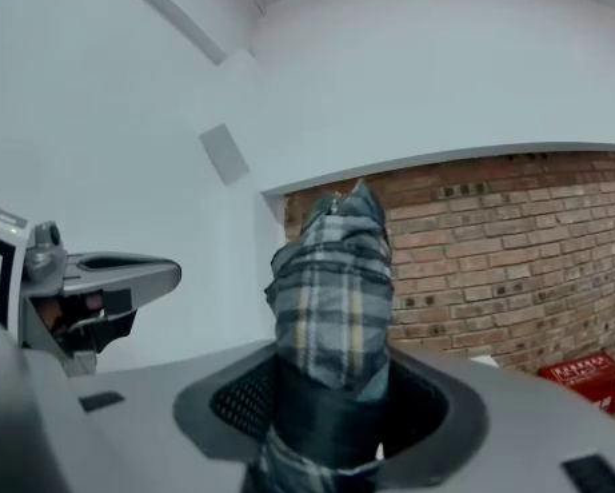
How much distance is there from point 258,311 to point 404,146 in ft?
2.653

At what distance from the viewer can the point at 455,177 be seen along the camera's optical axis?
0.662 meters

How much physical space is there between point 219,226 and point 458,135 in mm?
984

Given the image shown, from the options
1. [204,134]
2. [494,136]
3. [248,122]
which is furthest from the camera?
[248,122]

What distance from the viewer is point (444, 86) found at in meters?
0.552

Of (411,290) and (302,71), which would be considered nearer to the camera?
(411,290)

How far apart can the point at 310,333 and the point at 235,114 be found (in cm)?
91.3

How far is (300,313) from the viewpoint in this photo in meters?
0.085

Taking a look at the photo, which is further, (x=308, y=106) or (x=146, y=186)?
(x=308, y=106)

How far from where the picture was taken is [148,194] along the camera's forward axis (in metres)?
0.549

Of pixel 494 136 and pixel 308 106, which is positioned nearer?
pixel 494 136

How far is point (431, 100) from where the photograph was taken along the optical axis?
575 mm

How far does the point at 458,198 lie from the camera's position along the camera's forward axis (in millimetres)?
656

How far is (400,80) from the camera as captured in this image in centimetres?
62.3

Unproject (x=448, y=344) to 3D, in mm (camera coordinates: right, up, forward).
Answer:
(538, -385, 627)

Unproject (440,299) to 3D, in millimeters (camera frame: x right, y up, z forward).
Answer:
(504, -209, 659)

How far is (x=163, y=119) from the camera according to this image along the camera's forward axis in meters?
0.585

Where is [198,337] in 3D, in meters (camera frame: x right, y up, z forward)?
(-0.388, -0.317, 0.640)

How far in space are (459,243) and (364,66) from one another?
2.844 feet

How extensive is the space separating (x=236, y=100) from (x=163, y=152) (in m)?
0.379

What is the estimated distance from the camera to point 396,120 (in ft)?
2.055

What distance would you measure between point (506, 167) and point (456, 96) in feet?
1.178

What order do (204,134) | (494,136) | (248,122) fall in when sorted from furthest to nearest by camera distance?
(248,122) → (204,134) → (494,136)
